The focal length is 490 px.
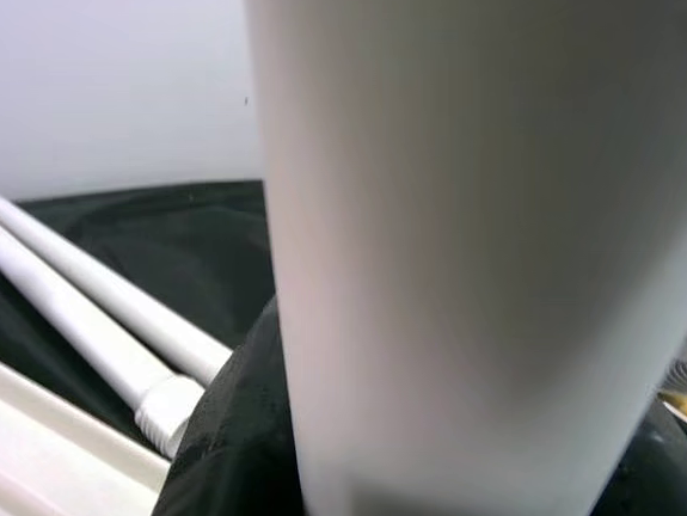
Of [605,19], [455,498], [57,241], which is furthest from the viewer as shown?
[57,241]

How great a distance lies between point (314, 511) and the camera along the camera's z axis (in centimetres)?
6.4

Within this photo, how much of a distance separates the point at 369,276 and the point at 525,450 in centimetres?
3.0

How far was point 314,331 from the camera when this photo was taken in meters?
0.06

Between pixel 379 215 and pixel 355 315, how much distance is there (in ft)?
0.04

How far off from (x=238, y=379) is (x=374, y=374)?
21 millimetres

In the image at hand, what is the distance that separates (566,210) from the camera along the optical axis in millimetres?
47

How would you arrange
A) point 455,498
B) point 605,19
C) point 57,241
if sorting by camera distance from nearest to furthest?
point 605,19
point 455,498
point 57,241

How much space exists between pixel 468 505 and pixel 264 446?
0.093ft

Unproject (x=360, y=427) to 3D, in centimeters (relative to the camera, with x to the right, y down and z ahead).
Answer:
(0.2, 2.2, 6.1)

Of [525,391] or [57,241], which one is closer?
[525,391]

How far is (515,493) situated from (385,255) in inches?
1.48

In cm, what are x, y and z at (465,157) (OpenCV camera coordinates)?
(1.2, -1.0, 4.7)

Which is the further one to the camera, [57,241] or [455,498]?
[57,241]

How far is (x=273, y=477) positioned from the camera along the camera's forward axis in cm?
6.3

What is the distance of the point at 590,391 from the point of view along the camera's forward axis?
0.06m

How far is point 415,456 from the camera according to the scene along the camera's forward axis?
6.1 centimetres

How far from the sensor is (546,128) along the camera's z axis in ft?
0.15

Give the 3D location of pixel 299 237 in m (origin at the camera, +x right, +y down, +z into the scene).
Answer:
(-0.005, -0.002, 0.059)

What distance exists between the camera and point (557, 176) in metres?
0.05

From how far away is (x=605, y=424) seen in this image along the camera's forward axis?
6.1cm

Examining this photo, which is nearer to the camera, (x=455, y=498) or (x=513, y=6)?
(x=513, y=6)
